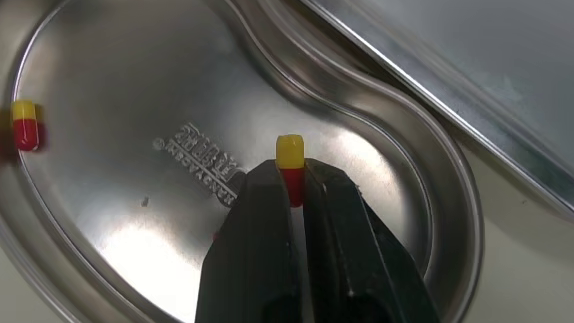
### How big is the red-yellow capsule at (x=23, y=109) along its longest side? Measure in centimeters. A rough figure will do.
Approximately 2 cm

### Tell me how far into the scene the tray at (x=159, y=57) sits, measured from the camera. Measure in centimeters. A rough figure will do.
Approximately 15 cm

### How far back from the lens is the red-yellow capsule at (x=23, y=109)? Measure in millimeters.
Approximately 134 mm

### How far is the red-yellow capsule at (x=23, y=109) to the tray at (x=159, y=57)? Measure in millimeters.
Approximately 50 mm

